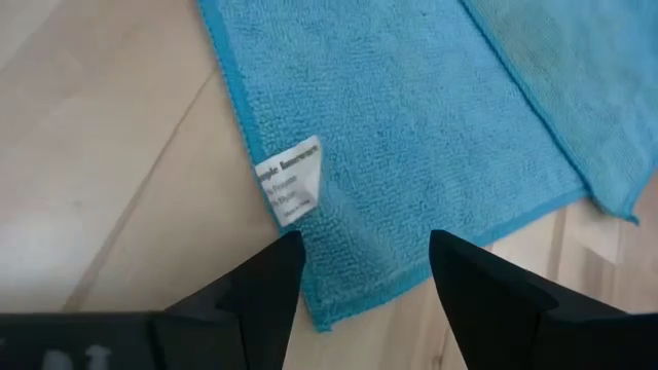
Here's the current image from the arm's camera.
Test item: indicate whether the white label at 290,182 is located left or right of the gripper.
The answer is left.
